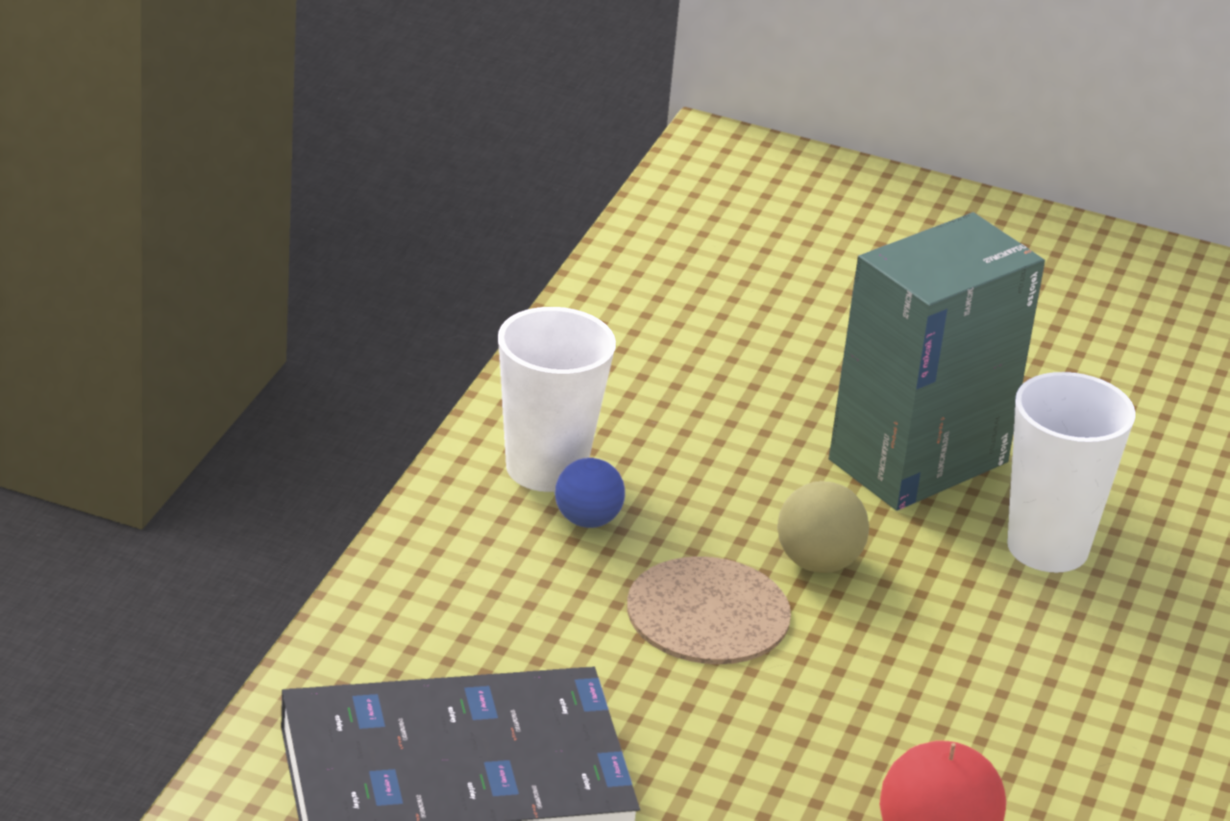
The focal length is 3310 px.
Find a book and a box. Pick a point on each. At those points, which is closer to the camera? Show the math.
Book: pixel (457, 750), depth ~ 180.5 cm
Box: pixel (934, 359), depth ~ 200.7 cm
Depths: 180.5 < 200.7
Answer: book
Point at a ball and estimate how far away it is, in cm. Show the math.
Pixel: (590, 492)
Edges: (555, 492), (625, 492)
Apparent span = 625 - 555 = 70 px
Real span ~ 4.2 cm
Distance = focal length * real span / apparent span = 3310 * 4.2 / 70 = 198.6 cm
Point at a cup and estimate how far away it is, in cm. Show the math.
Pixel: (1064, 466)
Edges: (1065, 571), (1077, 374)
Apparent span = sqrt((1077 - 1065)**2 + (571 - 374)**2) = 197 px
Real span ~ 12.1 cm
Distance = focal length * real span / apparent span = 3310 * 12.1 / 197 = 203.3 cm
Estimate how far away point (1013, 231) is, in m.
2.352
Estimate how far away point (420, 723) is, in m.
1.820
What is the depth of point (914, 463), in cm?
205.0
